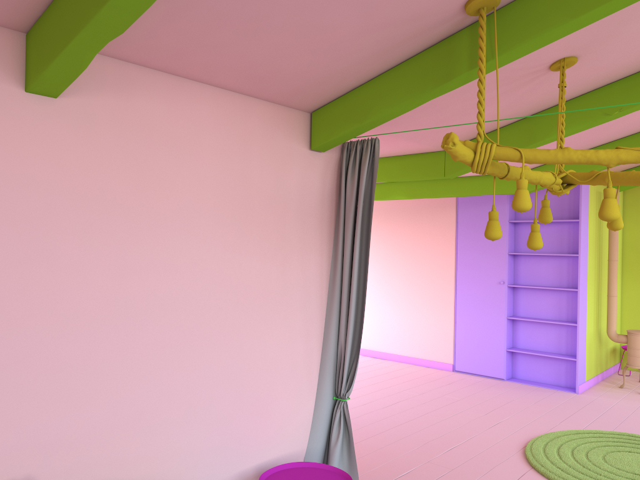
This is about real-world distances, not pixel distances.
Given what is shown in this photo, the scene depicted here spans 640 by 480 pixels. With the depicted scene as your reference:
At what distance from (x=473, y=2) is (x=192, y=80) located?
5.51ft

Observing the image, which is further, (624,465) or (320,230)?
(624,465)

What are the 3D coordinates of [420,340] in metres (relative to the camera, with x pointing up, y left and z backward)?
(-1.55, -1.64, -9.07)

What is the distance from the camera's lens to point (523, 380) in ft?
26.6

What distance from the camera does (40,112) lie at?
8.87 ft

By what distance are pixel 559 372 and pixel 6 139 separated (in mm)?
7506

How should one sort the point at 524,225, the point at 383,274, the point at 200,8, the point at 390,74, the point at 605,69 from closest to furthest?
the point at 200,8 < the point at 390,74 < the point at 605,69 < the point at 524,225 < the point at 383,274

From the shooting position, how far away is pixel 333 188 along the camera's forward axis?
4.37 meters

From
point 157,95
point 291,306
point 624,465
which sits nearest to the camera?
point 157,95

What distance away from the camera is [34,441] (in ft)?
8.88

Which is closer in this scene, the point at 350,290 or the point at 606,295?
the point at 350,290

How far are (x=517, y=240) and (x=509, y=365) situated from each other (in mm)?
1849

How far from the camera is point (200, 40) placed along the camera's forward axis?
2967 millimetres

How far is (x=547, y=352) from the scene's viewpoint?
25.9ft

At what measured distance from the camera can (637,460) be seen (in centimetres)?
499

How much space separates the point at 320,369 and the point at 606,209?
7.72 ft

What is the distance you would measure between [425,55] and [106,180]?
2067mm

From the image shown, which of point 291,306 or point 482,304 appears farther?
point 482,304

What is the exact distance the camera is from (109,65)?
297 centimetres

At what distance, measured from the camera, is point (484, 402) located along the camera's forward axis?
22.9 ft

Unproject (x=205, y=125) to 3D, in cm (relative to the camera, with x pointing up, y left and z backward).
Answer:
(75, 71, -344)

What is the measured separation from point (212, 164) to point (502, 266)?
5795mm

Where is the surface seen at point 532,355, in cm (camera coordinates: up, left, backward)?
(-160, -310, -809)
